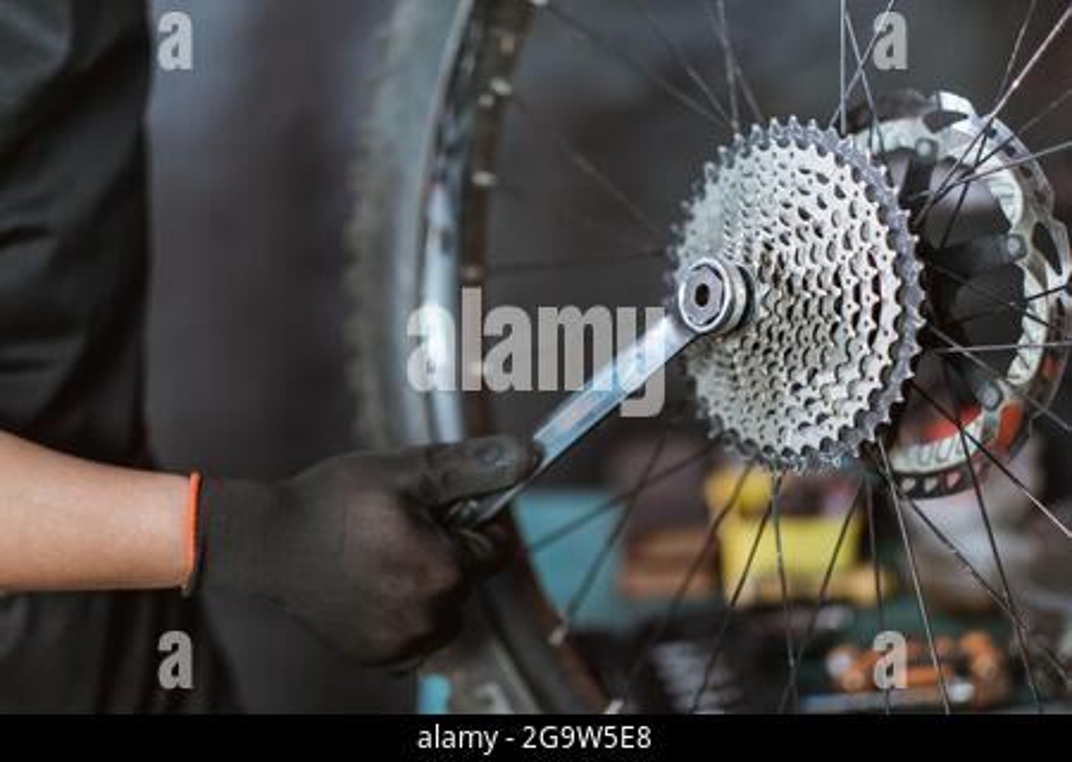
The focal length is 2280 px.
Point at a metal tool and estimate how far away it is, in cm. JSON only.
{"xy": [632, 370], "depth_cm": 100.2}
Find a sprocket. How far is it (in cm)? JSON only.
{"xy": [804, 296], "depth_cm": 96.3}
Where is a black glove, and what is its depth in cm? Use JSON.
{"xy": [363, 544], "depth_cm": 101.7}
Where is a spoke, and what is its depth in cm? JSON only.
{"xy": [999, 560], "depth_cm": 102.0}
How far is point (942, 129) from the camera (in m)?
0.991
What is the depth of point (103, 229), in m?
1.110
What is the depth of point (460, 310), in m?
1.253
